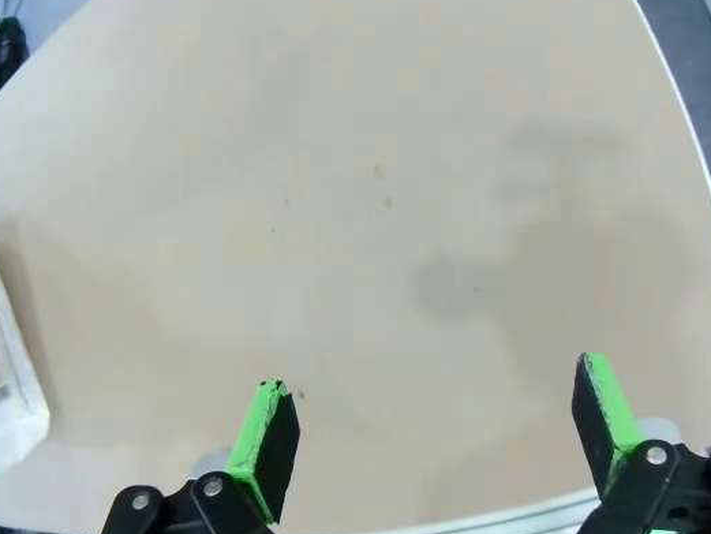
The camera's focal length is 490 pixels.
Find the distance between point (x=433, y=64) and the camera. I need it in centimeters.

35.6cm

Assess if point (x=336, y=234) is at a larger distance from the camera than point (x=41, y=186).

no

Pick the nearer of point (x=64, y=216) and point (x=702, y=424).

point (x=702, y=424)

